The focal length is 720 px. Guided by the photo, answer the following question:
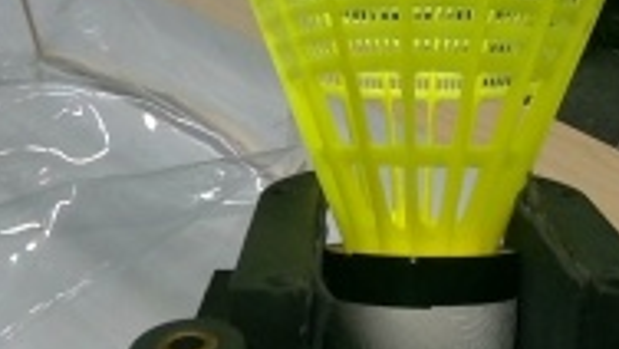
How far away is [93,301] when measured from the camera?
1.065 ft

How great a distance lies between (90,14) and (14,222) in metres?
0.199

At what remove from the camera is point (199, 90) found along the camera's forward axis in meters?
0.434

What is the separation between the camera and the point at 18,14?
0.488m

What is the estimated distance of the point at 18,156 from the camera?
1.261ft

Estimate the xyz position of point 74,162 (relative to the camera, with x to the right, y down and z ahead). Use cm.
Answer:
(-12.1, -0.6, 38.1)

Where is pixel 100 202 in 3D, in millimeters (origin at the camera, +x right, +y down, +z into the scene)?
(-104, 14, 367)

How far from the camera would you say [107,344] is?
0.309 meters

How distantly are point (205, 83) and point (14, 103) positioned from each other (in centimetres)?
10.8

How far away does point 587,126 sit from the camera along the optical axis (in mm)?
1421

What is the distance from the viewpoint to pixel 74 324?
316mm

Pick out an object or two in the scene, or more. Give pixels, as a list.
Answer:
- yellow shuttlecock [426, 44]

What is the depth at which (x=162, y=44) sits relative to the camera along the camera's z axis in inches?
18.78
